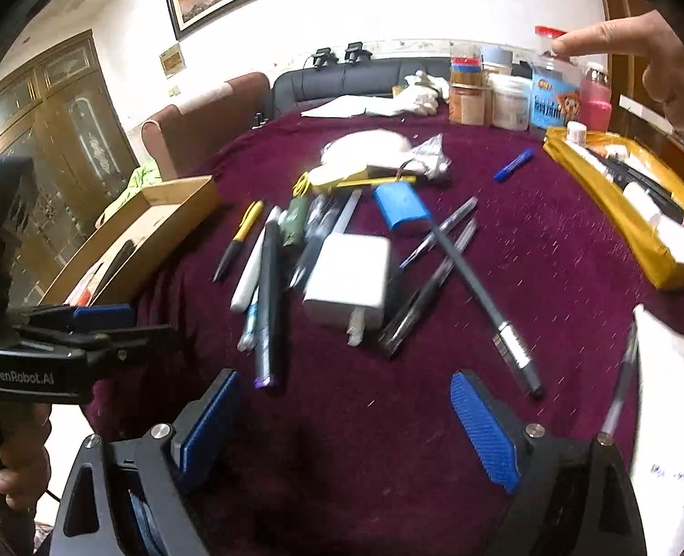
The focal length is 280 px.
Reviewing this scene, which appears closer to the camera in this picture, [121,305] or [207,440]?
[207,440]

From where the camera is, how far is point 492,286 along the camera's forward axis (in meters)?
0.176

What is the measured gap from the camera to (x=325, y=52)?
1.307 metres

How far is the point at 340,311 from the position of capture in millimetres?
163

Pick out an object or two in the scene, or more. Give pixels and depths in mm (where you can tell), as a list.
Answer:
- white charger plug (349, 278): 166 mm
- paper sheet (676, 424)
- blue battery (401, 206): 229 mm

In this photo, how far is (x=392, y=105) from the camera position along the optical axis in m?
0.491

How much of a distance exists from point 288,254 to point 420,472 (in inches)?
7.31

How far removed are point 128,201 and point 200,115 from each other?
1207 millimetres

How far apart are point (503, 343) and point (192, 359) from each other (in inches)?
8.13

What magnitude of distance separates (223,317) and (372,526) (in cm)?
17.1

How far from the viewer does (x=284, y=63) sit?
148.8 centimetres

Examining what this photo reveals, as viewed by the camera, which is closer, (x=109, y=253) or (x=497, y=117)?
(x=109, y=253)

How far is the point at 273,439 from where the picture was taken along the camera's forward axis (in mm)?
128

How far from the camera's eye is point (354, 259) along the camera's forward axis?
0.176 metres

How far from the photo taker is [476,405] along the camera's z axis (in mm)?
82

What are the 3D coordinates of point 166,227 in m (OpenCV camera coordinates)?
(-0.184, -0.055, 0.248)

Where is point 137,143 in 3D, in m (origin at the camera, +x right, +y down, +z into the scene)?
(-2.330, -1.566, 2.267)

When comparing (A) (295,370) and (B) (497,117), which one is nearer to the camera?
(A) (295,370)
